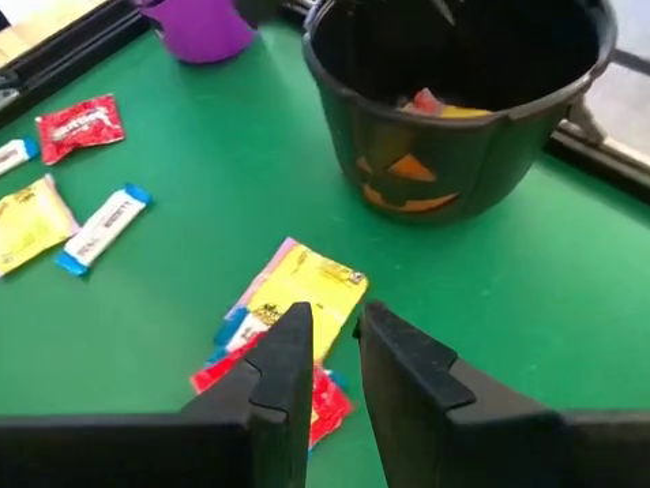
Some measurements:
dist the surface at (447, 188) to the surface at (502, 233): 0.088 m
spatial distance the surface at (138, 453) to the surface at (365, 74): 0.372 m
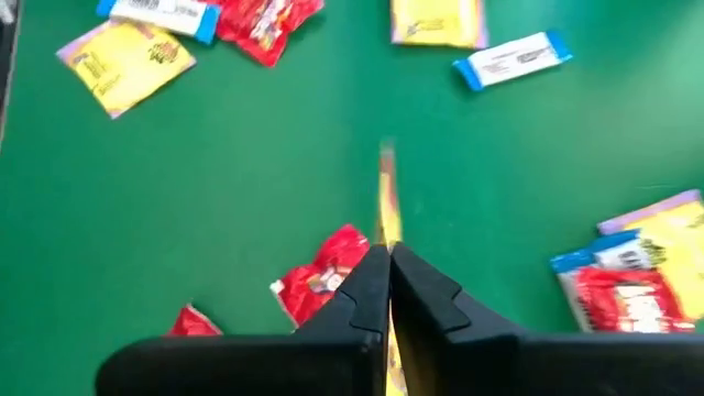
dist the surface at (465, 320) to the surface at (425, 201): 0.204 m
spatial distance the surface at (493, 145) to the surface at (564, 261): 0.098 m
